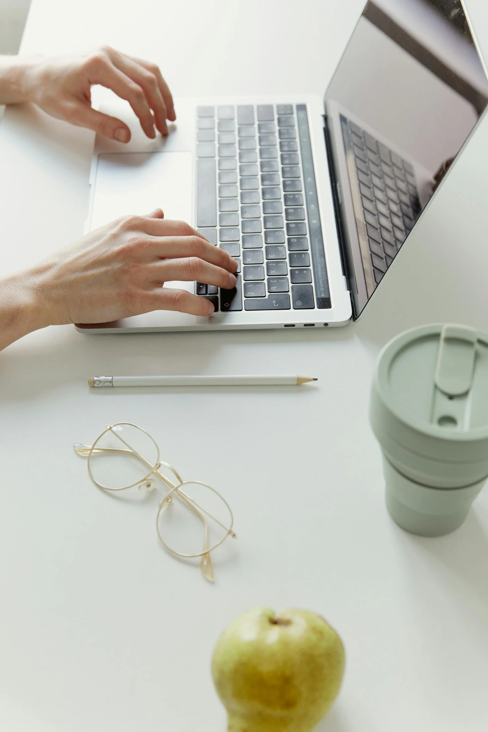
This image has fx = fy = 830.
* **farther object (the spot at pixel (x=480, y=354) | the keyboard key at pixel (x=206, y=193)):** the keyboard key at pixel (x=206, y=193)
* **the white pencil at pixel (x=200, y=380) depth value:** 681 mm
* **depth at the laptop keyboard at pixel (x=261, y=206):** 792 mm
